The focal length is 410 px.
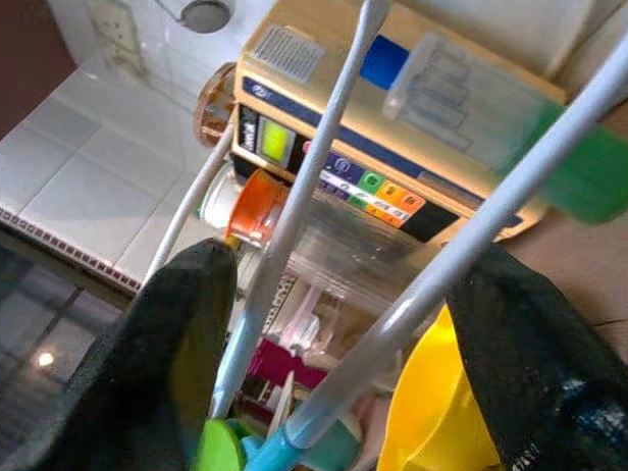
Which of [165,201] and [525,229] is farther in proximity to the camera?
[165,201]

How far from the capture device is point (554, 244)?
31.4 centimetres

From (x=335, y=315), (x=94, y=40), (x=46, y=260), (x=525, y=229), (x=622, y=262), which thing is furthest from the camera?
(x=46, y=260)

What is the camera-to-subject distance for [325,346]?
432mm

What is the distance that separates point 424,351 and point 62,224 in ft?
2.830

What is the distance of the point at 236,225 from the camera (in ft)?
1.324

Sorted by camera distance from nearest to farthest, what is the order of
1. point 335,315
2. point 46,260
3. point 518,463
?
1. point 518,463
2. point 335,315
3. point 46,260

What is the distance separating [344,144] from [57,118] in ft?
2.877

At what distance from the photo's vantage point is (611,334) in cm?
22.8

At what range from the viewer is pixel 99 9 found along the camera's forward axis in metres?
0.625

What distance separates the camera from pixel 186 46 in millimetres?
609

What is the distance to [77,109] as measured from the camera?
937 mm

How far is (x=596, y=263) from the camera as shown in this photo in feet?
0.872

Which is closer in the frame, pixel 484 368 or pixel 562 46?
pixel 484 368

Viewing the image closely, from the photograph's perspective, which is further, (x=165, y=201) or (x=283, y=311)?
(x=165, y=201)

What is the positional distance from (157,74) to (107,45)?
0.100 metres

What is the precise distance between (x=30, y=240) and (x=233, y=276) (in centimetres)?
102.1

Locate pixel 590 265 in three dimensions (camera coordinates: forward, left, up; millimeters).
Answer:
(269, -182, -20)

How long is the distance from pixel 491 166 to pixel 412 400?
0.182 m

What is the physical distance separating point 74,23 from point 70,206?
1.255 feet

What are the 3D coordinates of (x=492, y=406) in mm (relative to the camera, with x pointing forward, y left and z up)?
(76, -33, -32)

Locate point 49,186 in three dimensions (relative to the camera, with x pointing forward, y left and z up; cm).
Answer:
(89.9, 59.1, 11.0)

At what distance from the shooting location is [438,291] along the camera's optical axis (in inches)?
3.08
